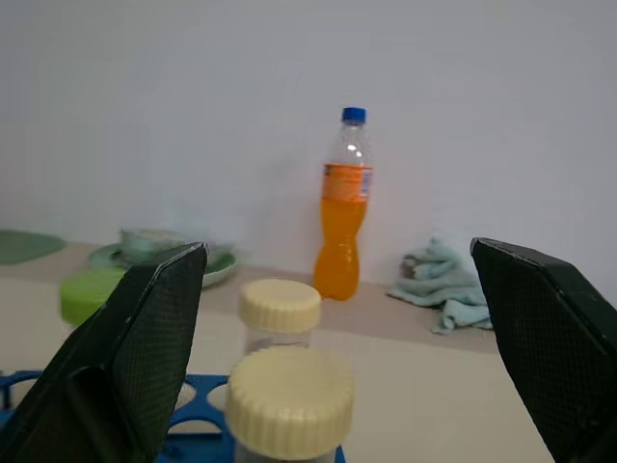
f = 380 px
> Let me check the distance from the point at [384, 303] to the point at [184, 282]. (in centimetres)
45.9 cm
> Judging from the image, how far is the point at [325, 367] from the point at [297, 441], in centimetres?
2.2 cm
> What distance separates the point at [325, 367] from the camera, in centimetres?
10.8 cm
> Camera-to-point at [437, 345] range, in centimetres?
40.4 cm
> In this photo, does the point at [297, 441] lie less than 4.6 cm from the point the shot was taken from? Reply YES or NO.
NO
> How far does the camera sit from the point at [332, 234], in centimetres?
50.0 cm
